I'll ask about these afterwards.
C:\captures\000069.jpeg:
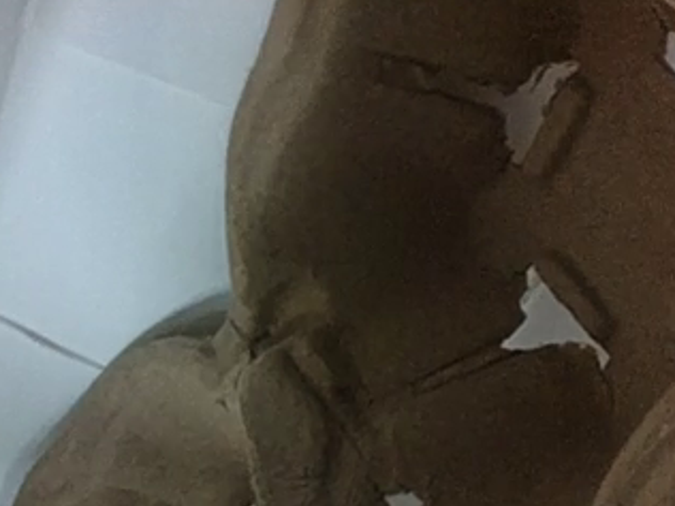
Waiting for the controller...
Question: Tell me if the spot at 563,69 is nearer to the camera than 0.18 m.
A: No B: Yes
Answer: B: Yes

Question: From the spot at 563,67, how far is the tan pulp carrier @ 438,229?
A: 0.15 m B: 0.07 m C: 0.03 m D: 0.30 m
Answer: C: 0.03 m

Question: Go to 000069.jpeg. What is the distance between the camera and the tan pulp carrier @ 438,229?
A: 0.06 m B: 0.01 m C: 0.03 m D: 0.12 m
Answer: D: 0.12 m

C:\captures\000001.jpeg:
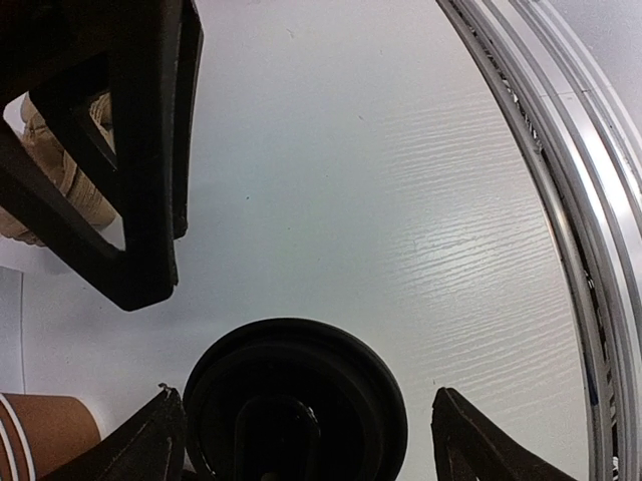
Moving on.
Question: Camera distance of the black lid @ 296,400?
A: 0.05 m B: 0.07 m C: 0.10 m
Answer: C: 0.10 m

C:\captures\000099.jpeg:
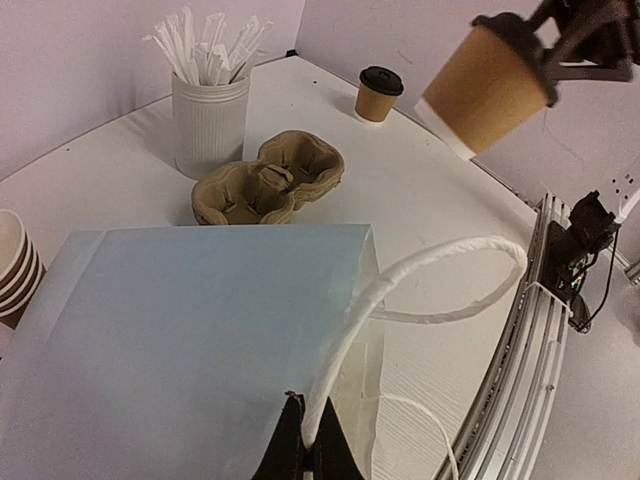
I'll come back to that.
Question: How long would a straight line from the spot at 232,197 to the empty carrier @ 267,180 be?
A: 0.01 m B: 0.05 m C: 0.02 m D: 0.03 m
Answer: B: 0.05 m

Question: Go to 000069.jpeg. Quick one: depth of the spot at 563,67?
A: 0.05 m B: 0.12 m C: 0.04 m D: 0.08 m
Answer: B: 0.12 m

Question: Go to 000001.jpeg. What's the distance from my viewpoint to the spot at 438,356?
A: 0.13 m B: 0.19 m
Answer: B: 0.19 m

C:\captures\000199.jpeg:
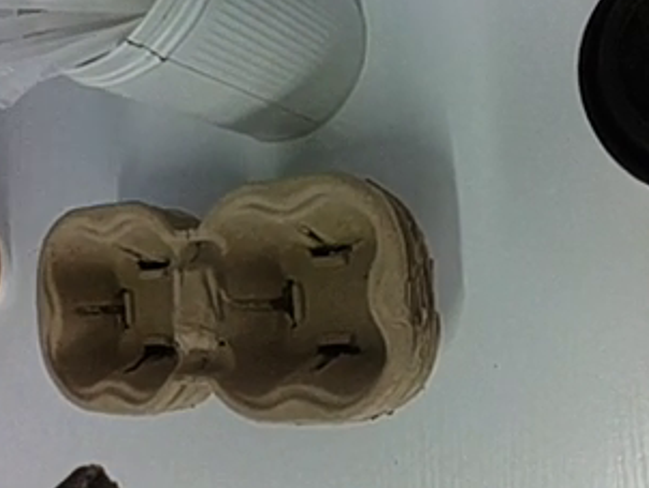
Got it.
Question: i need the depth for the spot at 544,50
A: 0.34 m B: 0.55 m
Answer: A: 0.34 m

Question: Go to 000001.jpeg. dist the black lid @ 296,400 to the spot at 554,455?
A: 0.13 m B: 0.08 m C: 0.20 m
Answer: C: 0.20 m

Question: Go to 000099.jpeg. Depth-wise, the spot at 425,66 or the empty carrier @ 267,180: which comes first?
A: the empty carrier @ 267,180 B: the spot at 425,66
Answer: A: the empty carrier @ 267,180

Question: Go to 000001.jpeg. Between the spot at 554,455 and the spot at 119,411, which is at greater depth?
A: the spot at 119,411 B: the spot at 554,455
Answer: A: the spot at 119,411

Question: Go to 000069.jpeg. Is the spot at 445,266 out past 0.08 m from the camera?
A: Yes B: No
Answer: A: Yes

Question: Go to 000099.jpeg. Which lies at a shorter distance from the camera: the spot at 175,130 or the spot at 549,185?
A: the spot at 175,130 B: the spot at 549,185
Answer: A: the spot at 175,130

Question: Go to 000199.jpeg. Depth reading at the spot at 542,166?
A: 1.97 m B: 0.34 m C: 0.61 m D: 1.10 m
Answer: B: 0.34 m

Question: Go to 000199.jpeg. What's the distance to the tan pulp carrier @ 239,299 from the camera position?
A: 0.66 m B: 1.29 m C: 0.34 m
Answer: C: 0.34 m

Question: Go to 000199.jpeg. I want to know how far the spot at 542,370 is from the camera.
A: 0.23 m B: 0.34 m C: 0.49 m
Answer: B: 0.34 m

